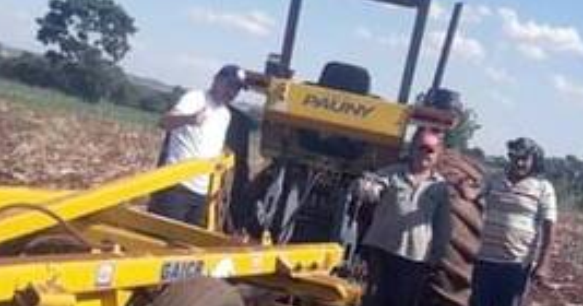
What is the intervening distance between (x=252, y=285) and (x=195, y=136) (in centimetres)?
172

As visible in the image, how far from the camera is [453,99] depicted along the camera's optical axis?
7.34 metres

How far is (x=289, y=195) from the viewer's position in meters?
7.25

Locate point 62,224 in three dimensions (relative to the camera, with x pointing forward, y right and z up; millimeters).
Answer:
(4006, -824, -256)

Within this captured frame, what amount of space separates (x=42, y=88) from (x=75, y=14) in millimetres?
8424

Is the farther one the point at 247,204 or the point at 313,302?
the point at 247,204

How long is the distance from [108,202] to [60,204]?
1.31ft

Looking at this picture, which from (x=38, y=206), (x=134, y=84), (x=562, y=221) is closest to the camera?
(x=38, y=206)

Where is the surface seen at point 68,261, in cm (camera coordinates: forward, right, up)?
(343, -69, -33)

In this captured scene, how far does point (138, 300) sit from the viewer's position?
4.19 metres

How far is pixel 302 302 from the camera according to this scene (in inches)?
204

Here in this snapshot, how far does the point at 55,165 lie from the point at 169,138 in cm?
967

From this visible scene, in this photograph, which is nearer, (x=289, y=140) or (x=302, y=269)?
(x=302, y=269)

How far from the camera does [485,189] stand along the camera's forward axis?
22.8ft

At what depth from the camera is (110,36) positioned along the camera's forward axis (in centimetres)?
5562

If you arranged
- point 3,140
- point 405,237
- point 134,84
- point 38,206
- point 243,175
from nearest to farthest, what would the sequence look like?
point 38,206
point 405,237
point 243,175
point 3,140
point 134,84

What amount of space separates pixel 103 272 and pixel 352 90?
4.32 meters

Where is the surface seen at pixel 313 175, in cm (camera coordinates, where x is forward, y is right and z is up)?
(734, 14, -15)

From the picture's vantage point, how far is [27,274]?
10.6 ft

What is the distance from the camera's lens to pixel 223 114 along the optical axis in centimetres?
665

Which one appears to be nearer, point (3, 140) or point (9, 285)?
point (9, 285)

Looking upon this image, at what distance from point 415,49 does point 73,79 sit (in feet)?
138

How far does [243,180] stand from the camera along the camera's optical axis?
7626 mm
